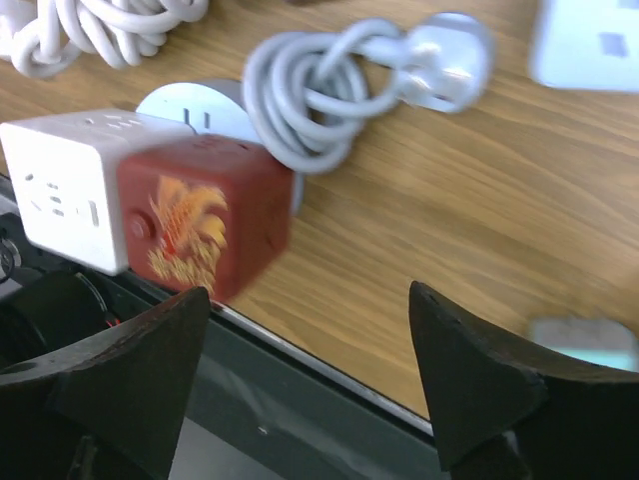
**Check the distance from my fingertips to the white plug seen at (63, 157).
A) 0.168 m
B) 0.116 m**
B

